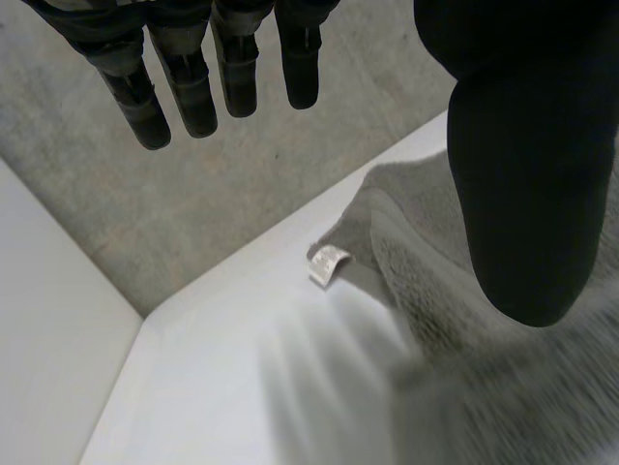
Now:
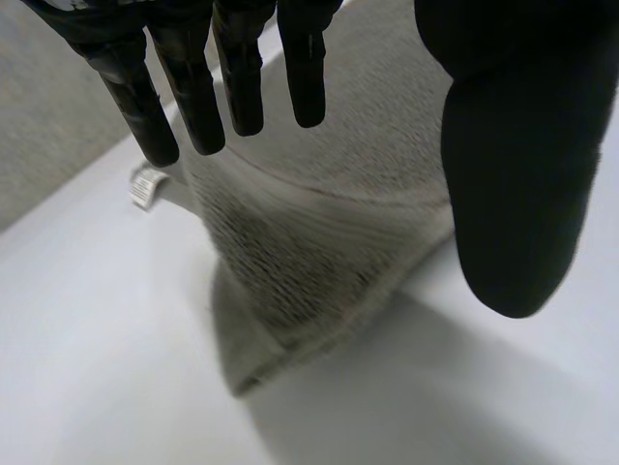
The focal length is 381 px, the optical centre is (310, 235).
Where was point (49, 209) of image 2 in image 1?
[229, 270]
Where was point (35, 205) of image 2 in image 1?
[216, 264]
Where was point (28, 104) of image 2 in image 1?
[228, 177]
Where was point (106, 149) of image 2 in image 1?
[281, 219]
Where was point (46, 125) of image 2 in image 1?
[238, 195]
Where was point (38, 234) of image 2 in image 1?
[217, 293]
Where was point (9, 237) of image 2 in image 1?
[193, 290]
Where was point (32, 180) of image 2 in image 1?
[218, 242]
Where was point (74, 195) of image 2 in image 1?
[251, 259]
